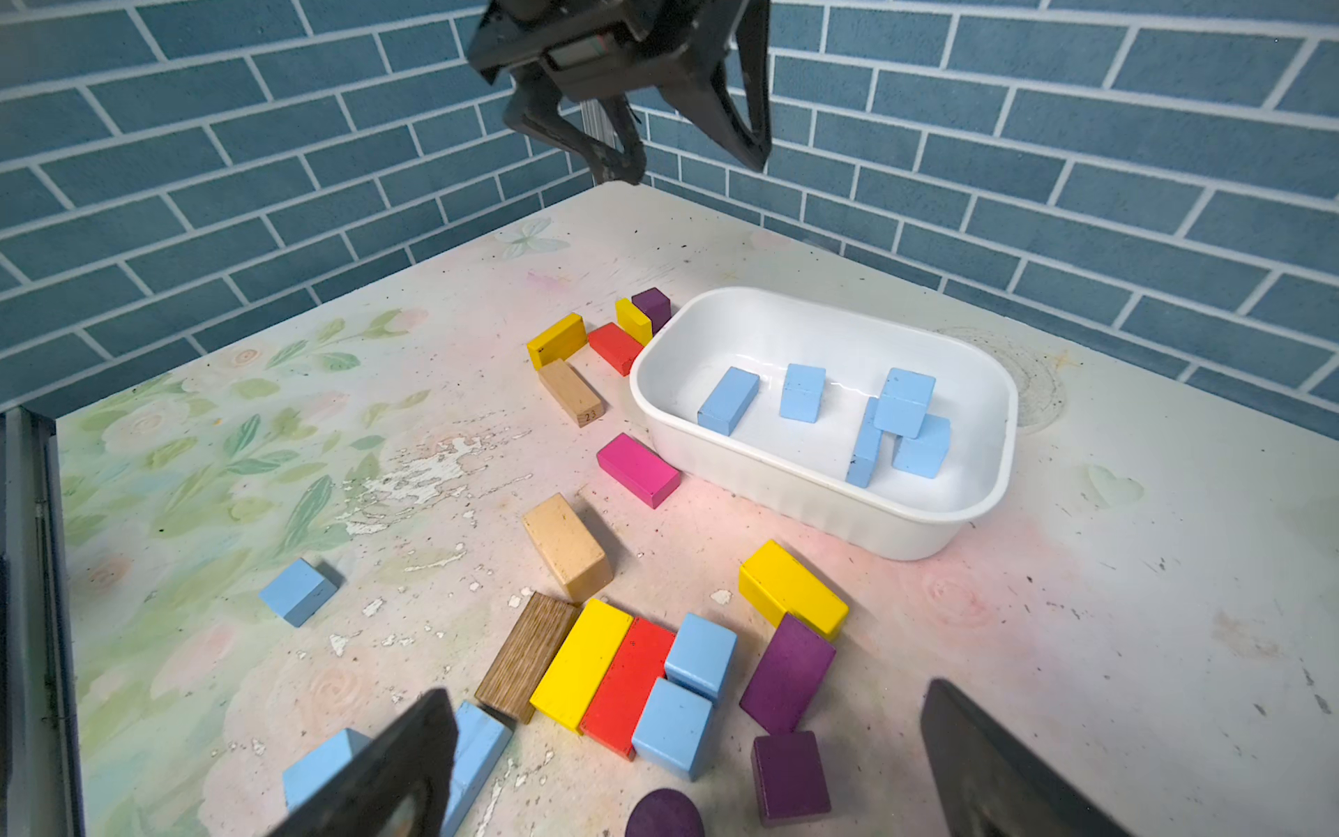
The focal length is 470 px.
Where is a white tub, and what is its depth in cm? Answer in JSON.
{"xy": [881, 510], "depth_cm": 26.6}
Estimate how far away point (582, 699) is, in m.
0.246
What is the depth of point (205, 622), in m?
0.300
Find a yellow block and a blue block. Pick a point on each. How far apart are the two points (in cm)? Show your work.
Yellow block: at (569, 684), depth ≈ 25.1 cm
Blue block: at (300, 591), depth ≈ 29.6 cm
Offset across the image ≈ 18.3 cm
Depth offset = 29.6 - 25.1 = 4.5 cm
Straight-line distance = √(offset across the image² + depth offset²) = √(18.3² + 4.5²) = 18.8 cm
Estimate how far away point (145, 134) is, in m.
0.432
